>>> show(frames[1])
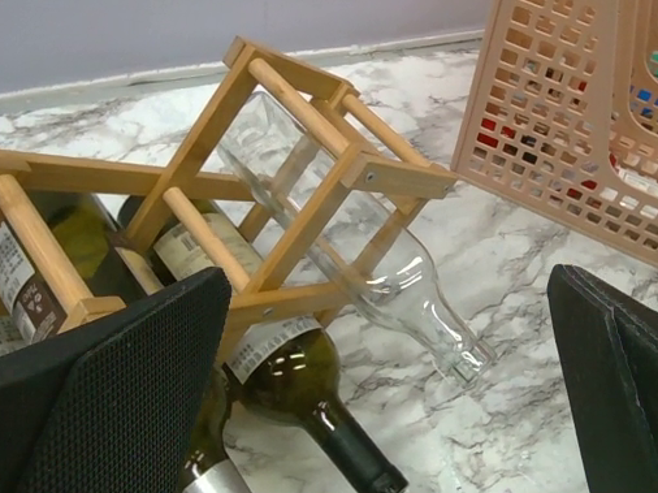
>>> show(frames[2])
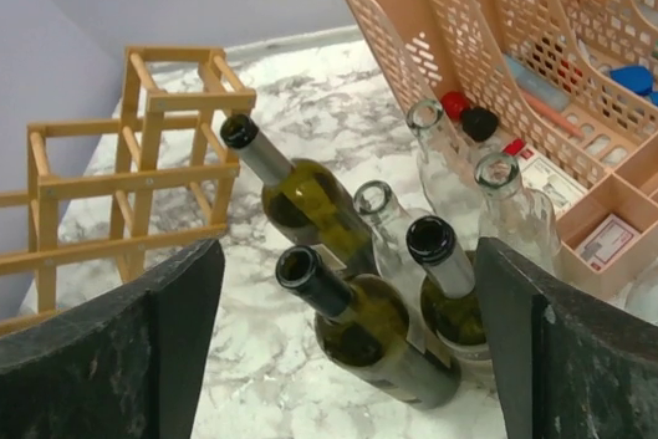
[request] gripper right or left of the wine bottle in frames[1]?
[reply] right
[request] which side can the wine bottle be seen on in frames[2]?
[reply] right
